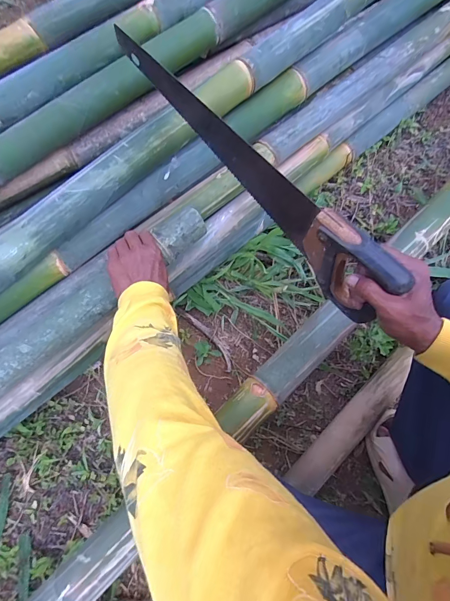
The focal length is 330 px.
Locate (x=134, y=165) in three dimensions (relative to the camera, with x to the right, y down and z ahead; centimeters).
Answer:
(-13.2, -19.7, 48.7)

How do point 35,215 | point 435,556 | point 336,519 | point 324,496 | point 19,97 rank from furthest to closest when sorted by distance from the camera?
1. point 324,496
2. point 19,97
3. point 35,215
4. point 336,519
5. point 435,556

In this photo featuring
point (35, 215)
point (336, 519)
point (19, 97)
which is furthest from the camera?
point (19, 97)

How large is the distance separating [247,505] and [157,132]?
504 millimetres

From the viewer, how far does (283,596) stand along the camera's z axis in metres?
0.128

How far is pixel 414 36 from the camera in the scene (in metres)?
0.673

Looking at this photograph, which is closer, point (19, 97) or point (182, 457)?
point (182, 457)

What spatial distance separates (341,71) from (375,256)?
52.4 centimetres

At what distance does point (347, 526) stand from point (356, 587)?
0.932 feet

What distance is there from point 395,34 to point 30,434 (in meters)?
1.059

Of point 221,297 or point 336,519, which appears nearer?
point 336,519

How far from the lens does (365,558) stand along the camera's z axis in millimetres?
346

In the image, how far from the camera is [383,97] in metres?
0.716

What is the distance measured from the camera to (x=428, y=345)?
369 millimetres

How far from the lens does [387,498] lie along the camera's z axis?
2.032ft

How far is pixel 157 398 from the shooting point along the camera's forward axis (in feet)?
0.766

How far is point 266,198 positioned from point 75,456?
58.4 cm

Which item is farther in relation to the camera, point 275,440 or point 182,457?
point 275,440

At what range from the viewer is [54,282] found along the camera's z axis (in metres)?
0.523

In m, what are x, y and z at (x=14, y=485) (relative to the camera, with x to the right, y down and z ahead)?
(-0.382, 0.336, 0.606)

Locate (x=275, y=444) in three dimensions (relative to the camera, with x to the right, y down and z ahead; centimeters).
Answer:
(9.8, 27.7, 64.4)

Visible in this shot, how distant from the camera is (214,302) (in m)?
0.674

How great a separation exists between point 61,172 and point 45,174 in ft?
0.097
